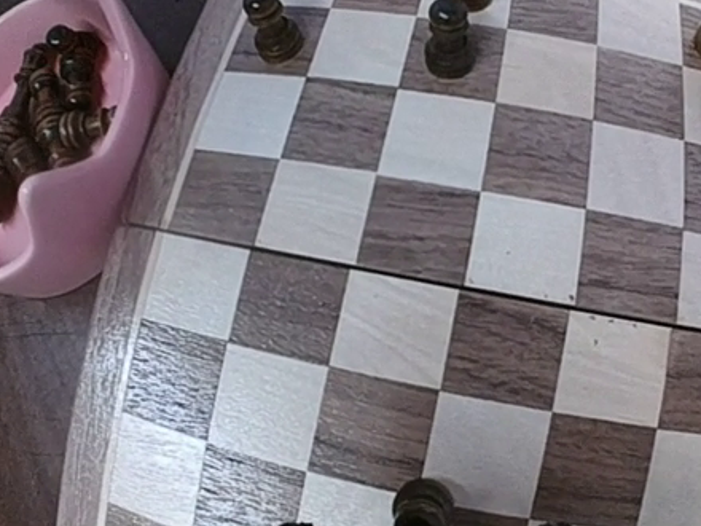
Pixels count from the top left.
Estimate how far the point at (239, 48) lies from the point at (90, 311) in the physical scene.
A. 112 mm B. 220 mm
A.
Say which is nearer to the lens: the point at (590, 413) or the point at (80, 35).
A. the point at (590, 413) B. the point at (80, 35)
A.
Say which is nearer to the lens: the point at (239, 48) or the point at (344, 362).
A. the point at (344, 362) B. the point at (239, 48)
A.
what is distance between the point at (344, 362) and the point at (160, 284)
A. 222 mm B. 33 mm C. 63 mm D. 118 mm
C.
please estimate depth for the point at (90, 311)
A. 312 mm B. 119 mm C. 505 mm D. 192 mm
D.
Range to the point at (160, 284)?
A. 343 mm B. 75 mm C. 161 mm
C.
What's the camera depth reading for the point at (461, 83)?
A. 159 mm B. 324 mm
A.
